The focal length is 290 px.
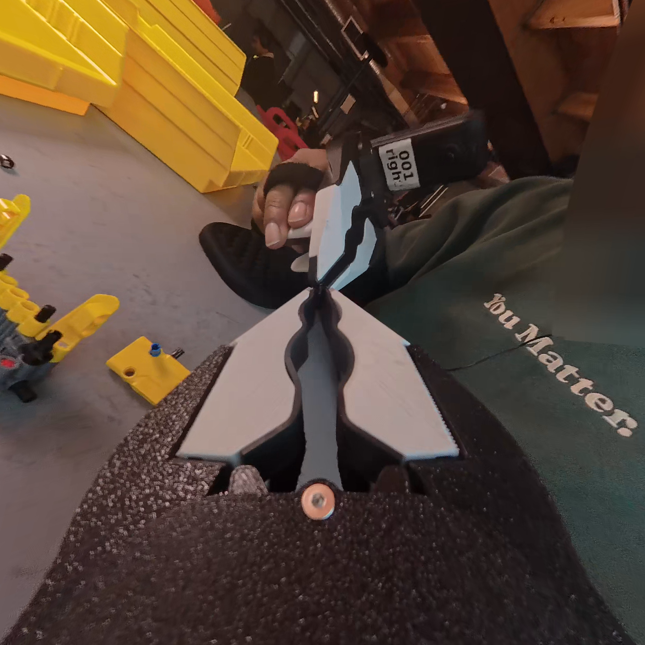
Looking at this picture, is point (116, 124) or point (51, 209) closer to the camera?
point (51, 209)

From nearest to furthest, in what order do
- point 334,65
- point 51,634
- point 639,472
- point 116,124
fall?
point 51,634
point 639,472
point 116,124
point 334,65

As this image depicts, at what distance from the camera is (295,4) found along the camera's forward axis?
409.2cm

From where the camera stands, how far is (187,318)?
22.4cm

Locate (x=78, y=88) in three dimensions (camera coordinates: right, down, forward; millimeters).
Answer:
(-236, -227, 280)

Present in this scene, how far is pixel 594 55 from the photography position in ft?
9.539

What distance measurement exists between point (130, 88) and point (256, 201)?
26.3cm

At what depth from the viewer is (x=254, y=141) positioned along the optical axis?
51.7 cm

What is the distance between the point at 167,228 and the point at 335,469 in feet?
0.897

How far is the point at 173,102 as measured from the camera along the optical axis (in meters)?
0.334

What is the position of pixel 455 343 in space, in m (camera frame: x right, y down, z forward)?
(0.121, 0.019, 0.256)

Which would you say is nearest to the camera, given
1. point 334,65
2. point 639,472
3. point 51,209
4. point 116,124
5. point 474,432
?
point 474,432

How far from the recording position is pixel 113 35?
289mm

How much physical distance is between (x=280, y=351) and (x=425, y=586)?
0.066 m

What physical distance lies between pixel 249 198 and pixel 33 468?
1.616 ft

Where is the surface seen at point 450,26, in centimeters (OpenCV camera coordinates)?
(142.5, -328.4, 312.4)

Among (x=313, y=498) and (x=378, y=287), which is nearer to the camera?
(x=313, y=498)

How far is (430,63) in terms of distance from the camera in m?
4.652

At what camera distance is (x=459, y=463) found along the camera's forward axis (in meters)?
0.062

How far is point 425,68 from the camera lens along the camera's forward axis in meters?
4.883

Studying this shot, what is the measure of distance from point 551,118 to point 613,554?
508.3 centimetres

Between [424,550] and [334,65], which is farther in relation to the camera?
[334,65]

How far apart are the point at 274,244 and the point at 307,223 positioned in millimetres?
26
